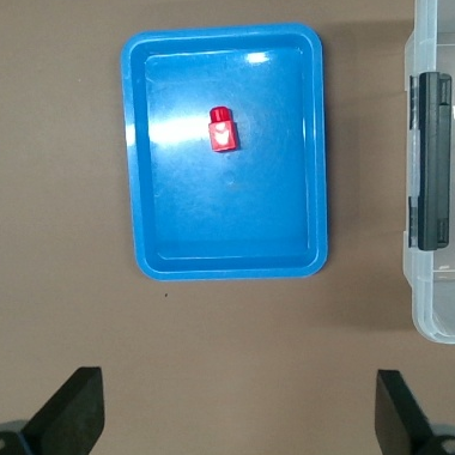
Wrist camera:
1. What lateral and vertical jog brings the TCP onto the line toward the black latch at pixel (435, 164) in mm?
177 mm right, 93 mm up
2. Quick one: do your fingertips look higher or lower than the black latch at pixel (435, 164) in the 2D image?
lower
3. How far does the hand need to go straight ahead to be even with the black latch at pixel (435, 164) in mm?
311 mm
